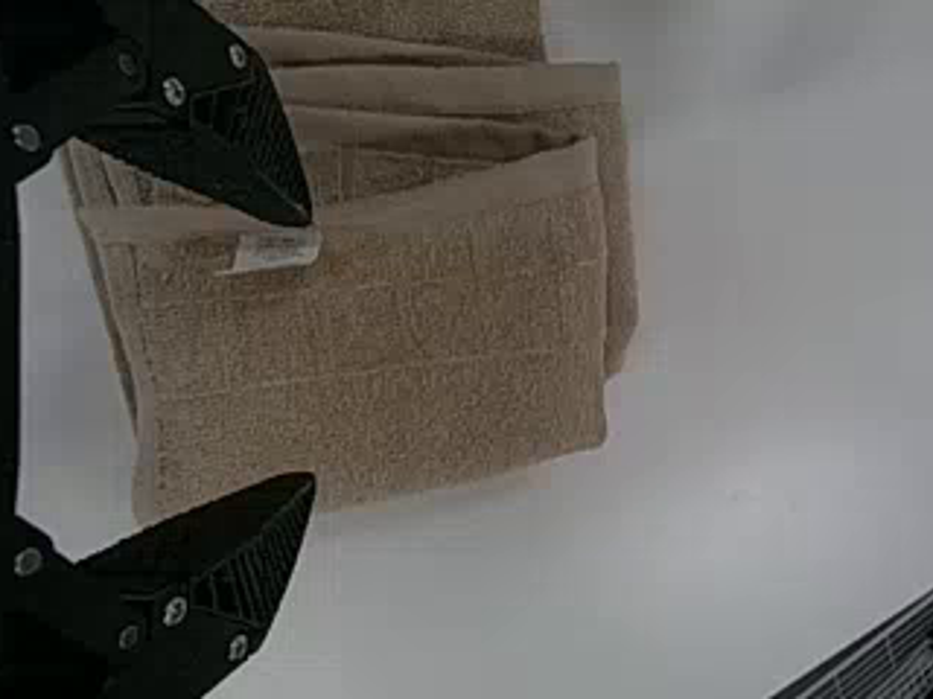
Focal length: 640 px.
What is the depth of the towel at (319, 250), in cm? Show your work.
True size ≈ 19.8 cm
Opposite edges: (95, 268), (626, 226)
Size in the image = √((626 - 95)² + (268 - 226)²) = 533 px
Depth = focal length × true size / size in the image = 640 × 19.8 / 533 = 23.8 cm
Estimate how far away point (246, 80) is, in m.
0.148
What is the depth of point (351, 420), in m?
0.241
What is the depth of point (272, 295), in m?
0.227
